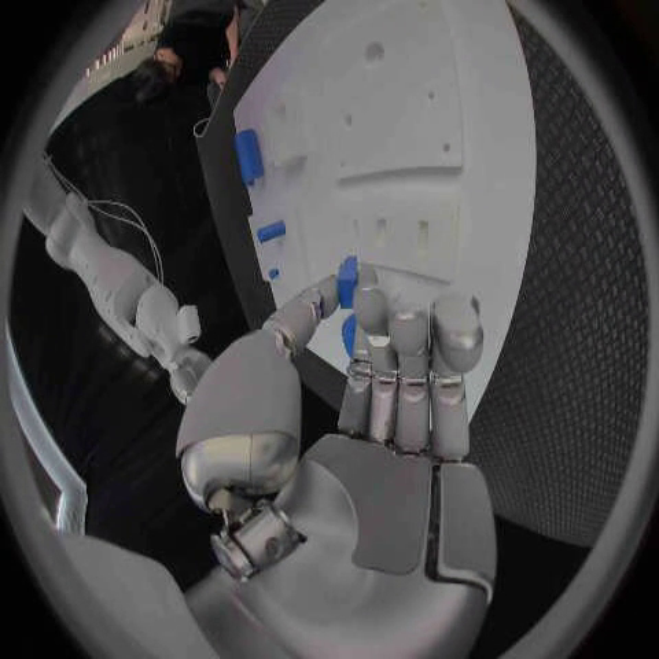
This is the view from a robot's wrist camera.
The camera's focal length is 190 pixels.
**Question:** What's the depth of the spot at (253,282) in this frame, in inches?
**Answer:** 18.6 in.

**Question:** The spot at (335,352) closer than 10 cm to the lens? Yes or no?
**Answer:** No.

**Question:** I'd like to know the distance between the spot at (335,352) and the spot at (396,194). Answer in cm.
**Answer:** 21.5 cm.

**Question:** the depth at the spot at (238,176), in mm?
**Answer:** 304 mm.

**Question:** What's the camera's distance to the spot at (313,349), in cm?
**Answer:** 35.6 cm.

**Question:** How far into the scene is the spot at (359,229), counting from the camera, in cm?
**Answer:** 16.4 cm.

